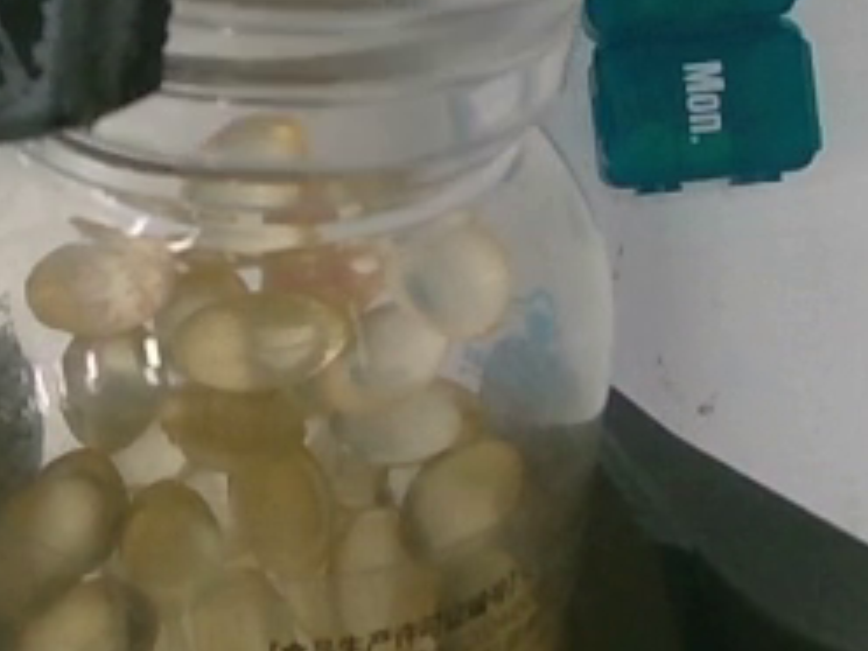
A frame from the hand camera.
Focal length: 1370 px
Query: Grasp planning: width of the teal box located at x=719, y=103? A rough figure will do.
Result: It measures about 1 inch.
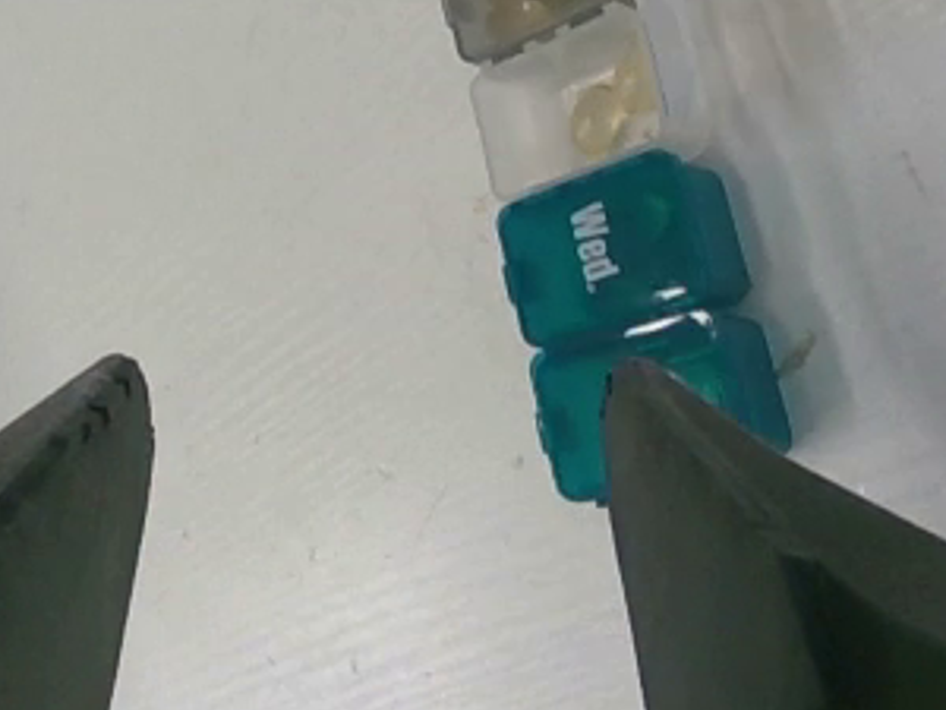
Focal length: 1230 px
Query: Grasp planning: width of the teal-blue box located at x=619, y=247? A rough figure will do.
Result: It measures about 1 inch.
